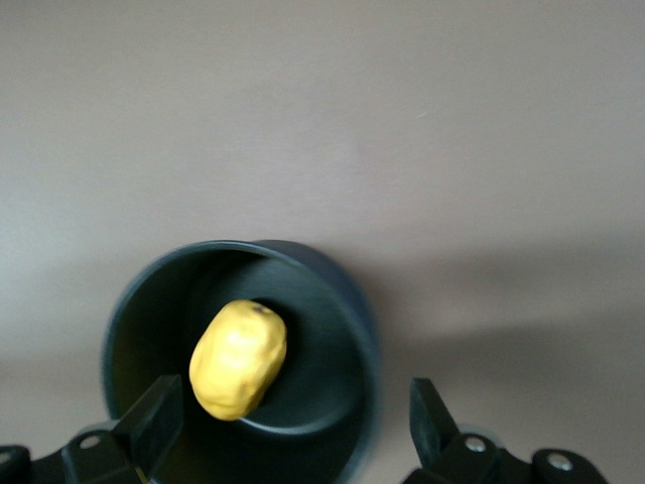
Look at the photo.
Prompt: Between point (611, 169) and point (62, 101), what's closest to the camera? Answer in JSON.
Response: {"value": "point (611, 169)"}

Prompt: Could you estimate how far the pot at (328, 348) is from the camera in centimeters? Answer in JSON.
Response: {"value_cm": 29.0}

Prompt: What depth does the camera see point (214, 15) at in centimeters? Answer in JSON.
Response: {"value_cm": 29.6}

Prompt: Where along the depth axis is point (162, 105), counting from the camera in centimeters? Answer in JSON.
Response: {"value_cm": 31.1}

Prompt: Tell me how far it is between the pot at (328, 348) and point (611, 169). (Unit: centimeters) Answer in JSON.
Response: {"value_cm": 22.6}

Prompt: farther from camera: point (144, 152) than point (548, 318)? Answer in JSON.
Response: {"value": true}

